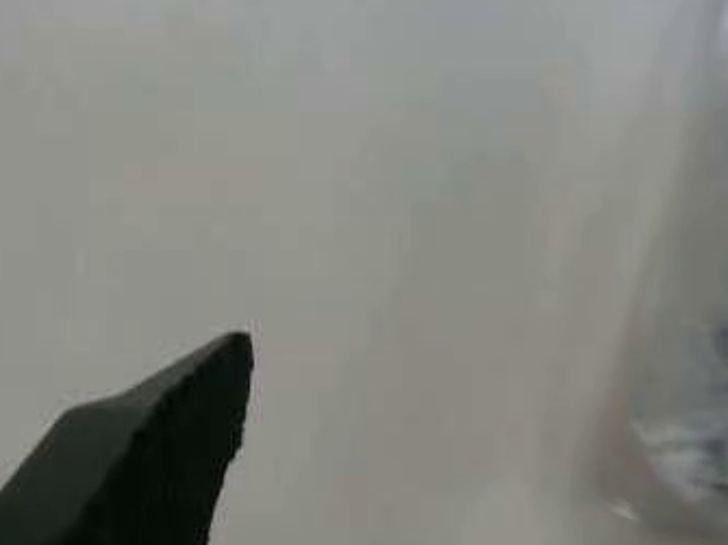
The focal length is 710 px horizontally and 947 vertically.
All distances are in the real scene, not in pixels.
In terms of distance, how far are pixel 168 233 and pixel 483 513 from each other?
286 mm

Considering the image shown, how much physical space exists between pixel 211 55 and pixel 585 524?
1.244ft

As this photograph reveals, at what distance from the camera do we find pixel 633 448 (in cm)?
45.3

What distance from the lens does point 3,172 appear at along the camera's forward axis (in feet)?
1.718

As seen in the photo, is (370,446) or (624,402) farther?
(370,446)

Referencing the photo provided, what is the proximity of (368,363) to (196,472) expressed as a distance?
42.2 centimetres

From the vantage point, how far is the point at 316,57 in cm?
46.8

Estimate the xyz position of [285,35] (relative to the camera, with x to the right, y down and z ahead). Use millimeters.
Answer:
(-47, -111, 467)

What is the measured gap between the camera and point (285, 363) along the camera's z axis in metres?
0.537

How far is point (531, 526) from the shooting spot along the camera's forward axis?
551 millimetres

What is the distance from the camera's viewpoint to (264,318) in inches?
20.80

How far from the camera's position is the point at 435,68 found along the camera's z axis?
1.503 ft

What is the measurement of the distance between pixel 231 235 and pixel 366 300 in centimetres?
9.9

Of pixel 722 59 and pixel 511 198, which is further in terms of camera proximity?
pixel 511 198

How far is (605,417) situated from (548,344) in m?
0.063

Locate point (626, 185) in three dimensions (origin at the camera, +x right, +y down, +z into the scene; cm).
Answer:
(17.8, -4.5, 46.0)

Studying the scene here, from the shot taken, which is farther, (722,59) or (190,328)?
(190,328)

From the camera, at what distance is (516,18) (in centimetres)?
44.1

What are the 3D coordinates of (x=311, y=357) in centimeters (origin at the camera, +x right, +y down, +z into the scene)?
(-3.6, 4.7, 53.2)

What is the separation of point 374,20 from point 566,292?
0.619 ft

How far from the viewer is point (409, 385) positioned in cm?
52.8
